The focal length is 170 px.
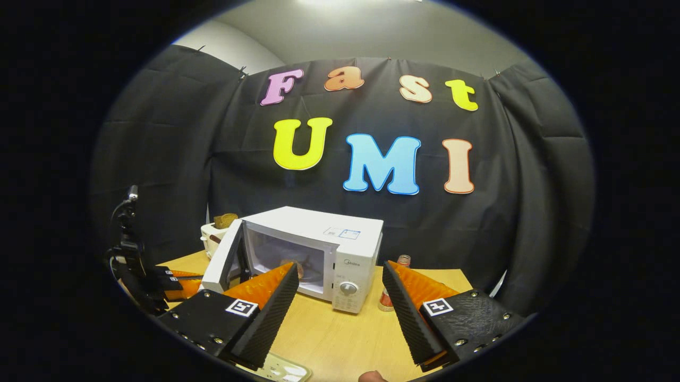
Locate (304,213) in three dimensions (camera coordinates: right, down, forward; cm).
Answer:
(-14.4, 8.1, 64.1)

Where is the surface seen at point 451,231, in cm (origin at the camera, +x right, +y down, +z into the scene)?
(53.8, 20.3, 69.7)

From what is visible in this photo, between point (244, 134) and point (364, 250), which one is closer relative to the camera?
point (364, 250)

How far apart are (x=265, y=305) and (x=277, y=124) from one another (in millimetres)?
1030

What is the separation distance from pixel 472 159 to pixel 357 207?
2.187 feet

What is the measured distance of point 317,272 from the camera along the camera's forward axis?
48.7 cm

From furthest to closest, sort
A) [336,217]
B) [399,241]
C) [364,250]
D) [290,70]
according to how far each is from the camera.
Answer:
[290,70] → [399,241] → [336,217] → [364,250]

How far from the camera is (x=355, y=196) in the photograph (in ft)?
2.70

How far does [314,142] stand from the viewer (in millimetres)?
854

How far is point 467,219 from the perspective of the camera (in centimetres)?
67.0

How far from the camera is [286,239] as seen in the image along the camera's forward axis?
422mm

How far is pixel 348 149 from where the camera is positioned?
0.83 m

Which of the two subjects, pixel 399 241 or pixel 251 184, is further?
pixel 251 184

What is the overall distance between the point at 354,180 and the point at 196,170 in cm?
100.8

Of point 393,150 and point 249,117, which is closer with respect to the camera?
point 393,150

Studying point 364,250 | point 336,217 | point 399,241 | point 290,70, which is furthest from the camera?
point 290,70

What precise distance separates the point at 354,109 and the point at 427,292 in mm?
947

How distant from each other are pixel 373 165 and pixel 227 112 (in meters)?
1.20

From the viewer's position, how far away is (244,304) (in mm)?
63

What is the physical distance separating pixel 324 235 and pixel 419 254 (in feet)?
1.91

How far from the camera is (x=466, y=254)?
659mm

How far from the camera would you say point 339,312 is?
0.38 metres

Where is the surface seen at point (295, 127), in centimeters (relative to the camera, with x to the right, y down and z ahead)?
(-25.8, -43.0, 86.6)
